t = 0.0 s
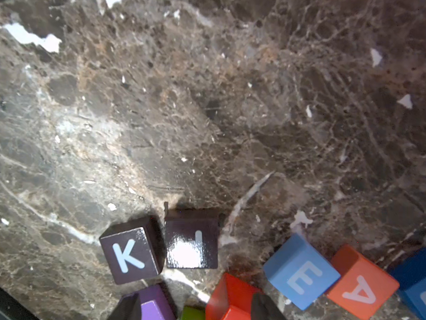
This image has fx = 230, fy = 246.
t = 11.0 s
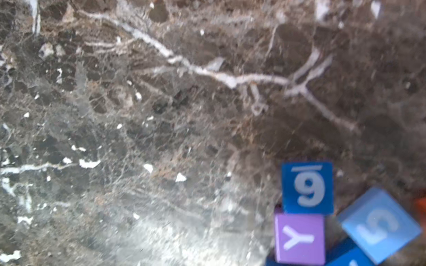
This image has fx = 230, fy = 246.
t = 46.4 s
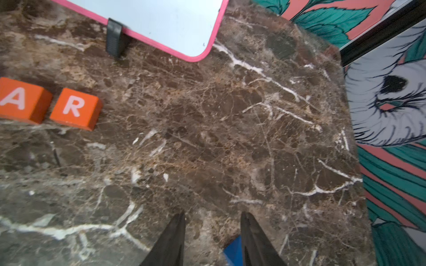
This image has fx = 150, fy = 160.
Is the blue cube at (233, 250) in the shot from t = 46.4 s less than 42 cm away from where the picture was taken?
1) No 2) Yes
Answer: 2)
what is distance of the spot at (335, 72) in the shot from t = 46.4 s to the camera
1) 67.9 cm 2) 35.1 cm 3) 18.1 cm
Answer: 2)
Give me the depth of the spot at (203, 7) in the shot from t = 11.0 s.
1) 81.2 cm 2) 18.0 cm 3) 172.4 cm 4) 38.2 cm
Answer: 2)
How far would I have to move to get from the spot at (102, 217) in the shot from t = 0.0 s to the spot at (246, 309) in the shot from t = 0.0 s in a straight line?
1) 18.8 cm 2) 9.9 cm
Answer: 2)
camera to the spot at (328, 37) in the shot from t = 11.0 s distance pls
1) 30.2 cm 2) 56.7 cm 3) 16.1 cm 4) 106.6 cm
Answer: 3)
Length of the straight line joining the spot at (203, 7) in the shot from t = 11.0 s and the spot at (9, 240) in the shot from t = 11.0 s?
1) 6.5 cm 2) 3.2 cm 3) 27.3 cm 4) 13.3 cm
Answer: 3)
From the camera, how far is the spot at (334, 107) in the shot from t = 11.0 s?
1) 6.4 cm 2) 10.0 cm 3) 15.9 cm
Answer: 3)
